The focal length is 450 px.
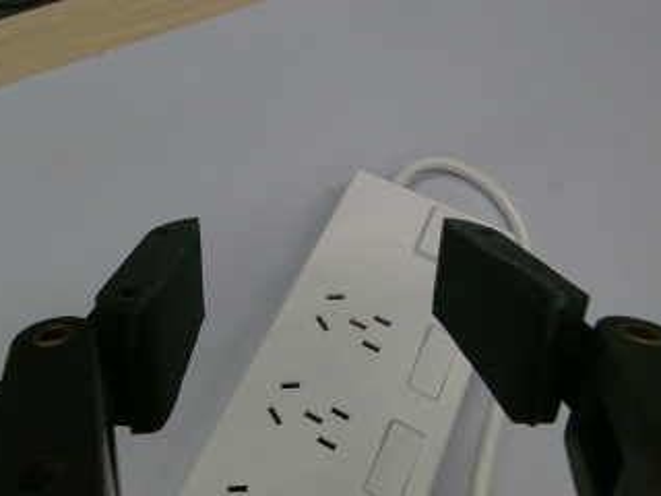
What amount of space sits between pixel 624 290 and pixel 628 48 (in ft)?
0.583

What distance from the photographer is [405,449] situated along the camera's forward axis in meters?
0.179

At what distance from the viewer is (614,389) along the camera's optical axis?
0.219 ft

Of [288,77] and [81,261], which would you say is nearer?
[81,261]

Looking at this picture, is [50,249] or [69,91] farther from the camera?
[69,91]

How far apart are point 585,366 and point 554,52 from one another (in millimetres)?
296

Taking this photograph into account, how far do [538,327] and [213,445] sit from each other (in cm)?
14.2

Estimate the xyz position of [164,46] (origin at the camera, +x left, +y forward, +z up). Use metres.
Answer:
(0.114, 0.298, 0.138)

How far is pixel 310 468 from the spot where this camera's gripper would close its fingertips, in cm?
10.5

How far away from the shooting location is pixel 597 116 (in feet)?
0.944

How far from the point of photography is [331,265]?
0.692 ft

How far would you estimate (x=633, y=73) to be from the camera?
0.305m

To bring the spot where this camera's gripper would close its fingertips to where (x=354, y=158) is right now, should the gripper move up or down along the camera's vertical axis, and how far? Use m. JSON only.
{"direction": "up", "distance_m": 0.055}

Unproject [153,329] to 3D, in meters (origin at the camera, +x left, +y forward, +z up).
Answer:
(0.030, 0.073, -0.014)

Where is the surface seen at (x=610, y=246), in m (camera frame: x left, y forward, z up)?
(-0.147, 0.250, 0.001)

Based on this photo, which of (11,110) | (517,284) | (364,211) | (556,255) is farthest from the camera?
(11,110)

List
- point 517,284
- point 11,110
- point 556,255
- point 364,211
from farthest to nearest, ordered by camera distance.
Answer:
1. point 11,110
2. point 556,255
3. point 364,211
4. point 517,284

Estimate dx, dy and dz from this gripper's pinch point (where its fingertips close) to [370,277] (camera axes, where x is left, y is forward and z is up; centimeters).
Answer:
(-1.8, 9.7, -1.2)

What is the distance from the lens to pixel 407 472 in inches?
6.93

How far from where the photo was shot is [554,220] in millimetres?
255

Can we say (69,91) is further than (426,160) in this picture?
Yes

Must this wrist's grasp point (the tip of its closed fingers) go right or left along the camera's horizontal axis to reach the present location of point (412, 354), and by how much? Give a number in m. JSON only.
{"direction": "right", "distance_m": 0.034}

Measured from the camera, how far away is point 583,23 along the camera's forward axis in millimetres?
322

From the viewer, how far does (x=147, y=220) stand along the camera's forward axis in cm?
24.2

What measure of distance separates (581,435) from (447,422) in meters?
0.119

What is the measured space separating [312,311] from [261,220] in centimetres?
6.9

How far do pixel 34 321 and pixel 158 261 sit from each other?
0.590 ft
